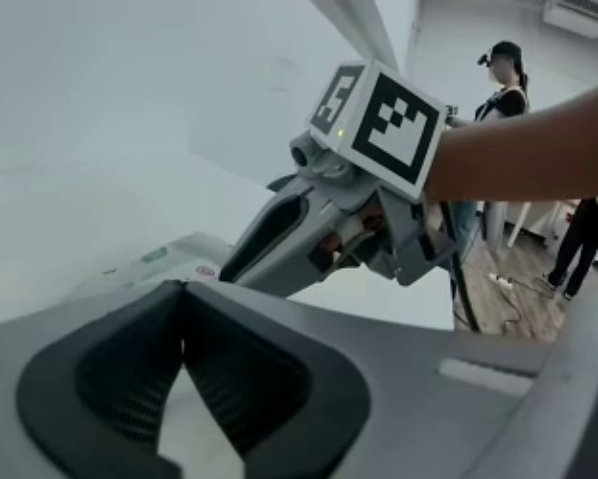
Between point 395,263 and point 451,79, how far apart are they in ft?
16.638

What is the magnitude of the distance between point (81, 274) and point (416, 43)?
5.183 m

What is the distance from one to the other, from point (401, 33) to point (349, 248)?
9.873 feet

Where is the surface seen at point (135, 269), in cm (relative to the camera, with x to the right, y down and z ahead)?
(-13.7, 3.3, 23.1)

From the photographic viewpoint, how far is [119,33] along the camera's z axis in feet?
1.104

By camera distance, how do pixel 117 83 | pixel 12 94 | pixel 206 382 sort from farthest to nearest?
pixel 117 83 > pixel 12 94 > pixel 206 382

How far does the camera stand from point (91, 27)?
285mm

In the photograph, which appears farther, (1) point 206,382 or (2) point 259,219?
(2) point 259,219

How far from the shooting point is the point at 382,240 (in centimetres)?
23.2

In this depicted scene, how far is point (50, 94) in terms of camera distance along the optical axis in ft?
0.942

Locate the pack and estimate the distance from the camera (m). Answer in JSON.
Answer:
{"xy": [146, 271], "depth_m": 0.235}

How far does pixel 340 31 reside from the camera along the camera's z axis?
1.312 m

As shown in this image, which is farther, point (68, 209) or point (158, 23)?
point (158, 23)

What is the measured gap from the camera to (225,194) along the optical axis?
0.522 m

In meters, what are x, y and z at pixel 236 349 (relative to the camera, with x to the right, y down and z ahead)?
(-0.017, 0.034, 0.091)

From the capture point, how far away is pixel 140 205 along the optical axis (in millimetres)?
379

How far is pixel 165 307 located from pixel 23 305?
195 millimetres

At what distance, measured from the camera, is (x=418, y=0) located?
332.1 cm
